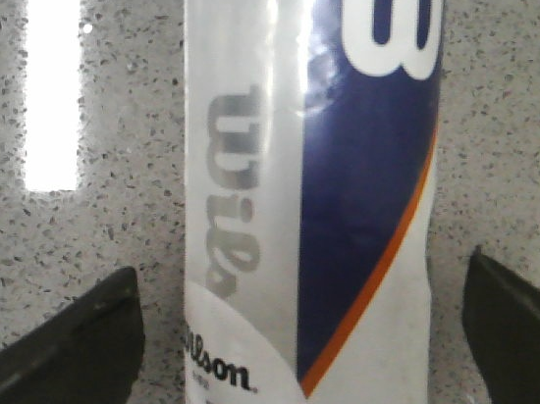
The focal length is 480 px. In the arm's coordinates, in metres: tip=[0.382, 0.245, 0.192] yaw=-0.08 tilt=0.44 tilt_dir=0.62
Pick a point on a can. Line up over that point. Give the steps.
Can: pixel (307, 186)
Going straight down, the gripper lands at: (306, 297)
Error right in the picture ≈ -0.002 m
Error up in the picture ≈ 0.028 m
Picture right, in the arm's axes = (cos(yaw), sin(yaw)) = (cos(-0.08), sin(-0.08)) = (0.997, -0.080)
Picture up, in the arm's axes = (-sin(yaw), cos(yaw)) = (0.080, 0.997)
Move = error right × picture right + error up × picture up = -0.002 × (0.997, -0.080) + 0.028 × (0.080, 0.997) = (0.000, 0.028) m
New position = tip + move = (0.382, 0.245) + (0.000, 0.028) = (0.382, 0.273) m
Length of the move = √(0.000² + 0.028²) = 0.028 m
Lined up before moving (within 0.02 m)? 0.028 ≥ 0.02, so no
